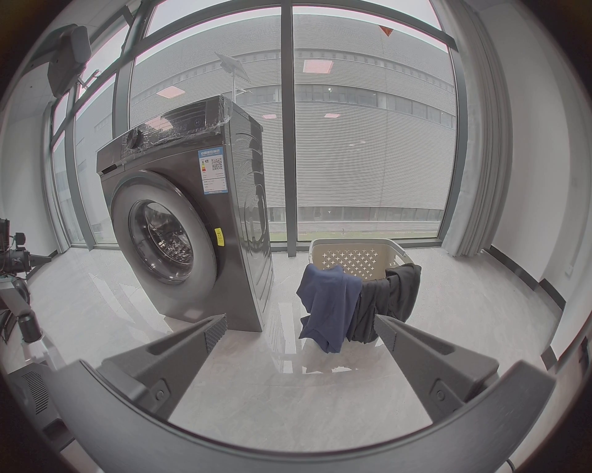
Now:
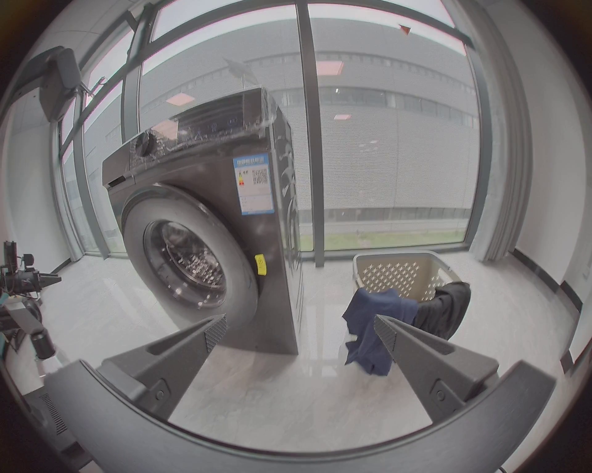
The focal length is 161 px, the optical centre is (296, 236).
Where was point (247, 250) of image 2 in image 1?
[209, 225]
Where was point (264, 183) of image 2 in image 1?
[220, 169]
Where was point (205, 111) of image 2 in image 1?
[180, 115]
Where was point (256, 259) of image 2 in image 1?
[215, 232]
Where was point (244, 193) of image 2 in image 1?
[206, 177]
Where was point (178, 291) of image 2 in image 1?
[154, 265]
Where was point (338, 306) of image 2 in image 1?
hidden
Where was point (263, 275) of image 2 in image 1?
[221, 247]
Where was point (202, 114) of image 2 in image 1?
[177, 117]
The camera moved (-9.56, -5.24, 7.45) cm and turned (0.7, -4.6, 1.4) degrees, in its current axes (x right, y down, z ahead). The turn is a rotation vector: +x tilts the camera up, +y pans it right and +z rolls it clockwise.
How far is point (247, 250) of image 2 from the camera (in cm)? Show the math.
Match in image 1: (209, 225)
Lens distortion: too large to triangulate
Depth by eye ≈ 33.4 cm
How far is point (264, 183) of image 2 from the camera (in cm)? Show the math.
Match in image 1: (220, 169)
Lens distortion: too large to triangulate
Depth by eye ≈ 27.8 cm
